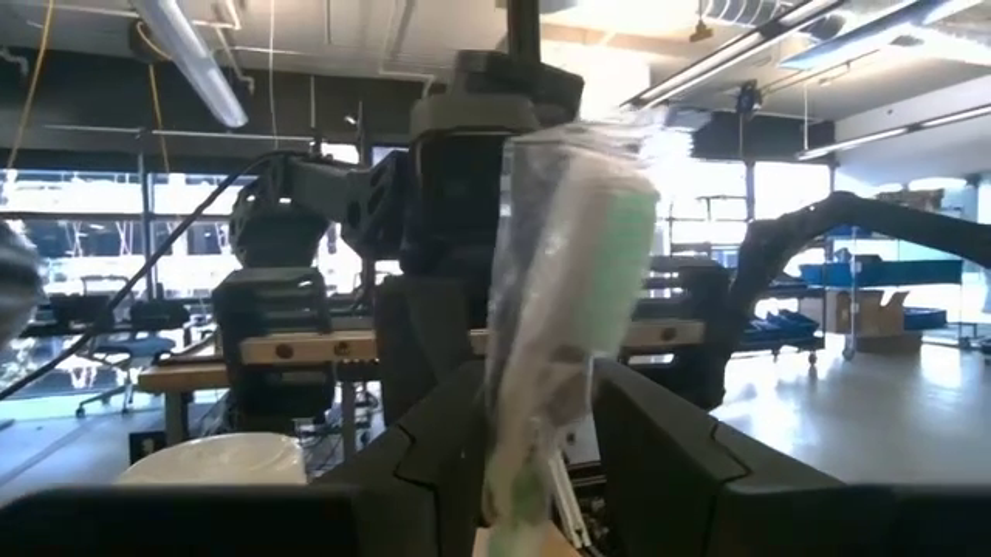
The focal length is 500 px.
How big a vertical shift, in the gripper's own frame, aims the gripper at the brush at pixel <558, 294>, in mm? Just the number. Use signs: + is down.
-26

